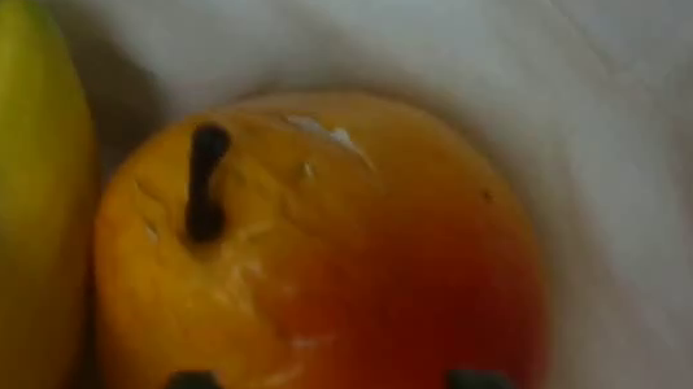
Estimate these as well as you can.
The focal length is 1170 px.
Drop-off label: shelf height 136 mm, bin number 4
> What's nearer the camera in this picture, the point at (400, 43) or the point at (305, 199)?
the point at (305, 199)
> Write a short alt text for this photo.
Close-up of orange-red fruit on pale fabric
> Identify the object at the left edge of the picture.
It is a smooth yellow-green object, possibly another piece of fruit, only partly in view.
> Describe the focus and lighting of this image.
Blurry and dimly lit
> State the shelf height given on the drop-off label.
The shelf height is 136 mm.
